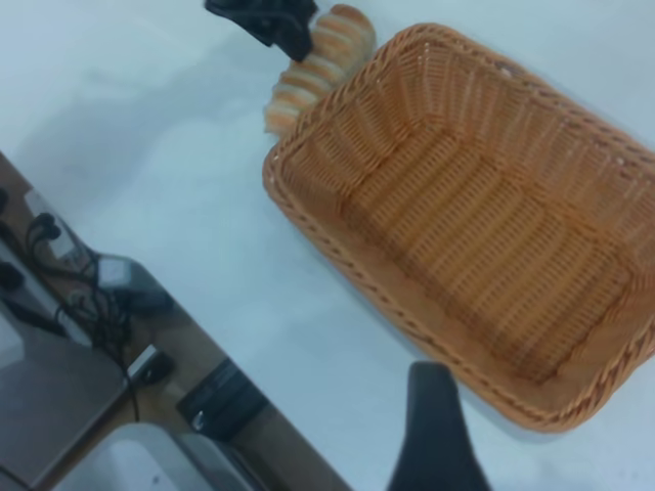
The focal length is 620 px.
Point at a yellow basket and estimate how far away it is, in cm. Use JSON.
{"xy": [308, 195], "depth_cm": 50.2}
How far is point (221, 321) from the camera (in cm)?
53.5
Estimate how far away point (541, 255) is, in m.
0.487
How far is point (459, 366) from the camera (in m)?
0.399
